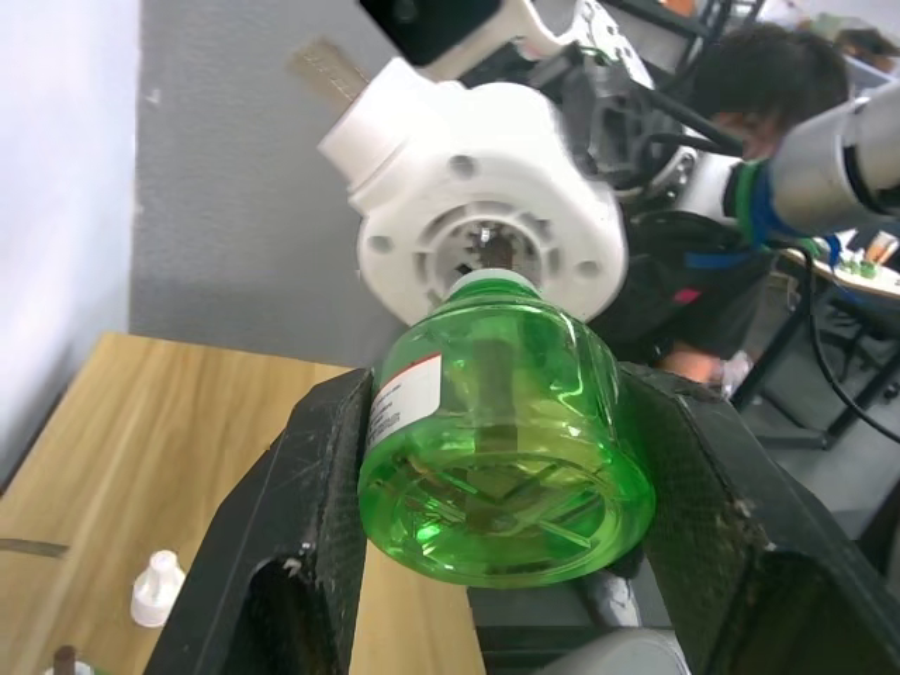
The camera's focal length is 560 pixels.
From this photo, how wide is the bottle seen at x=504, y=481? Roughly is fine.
approximately 4 cm
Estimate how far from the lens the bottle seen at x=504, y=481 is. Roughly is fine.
approximately 7 cm
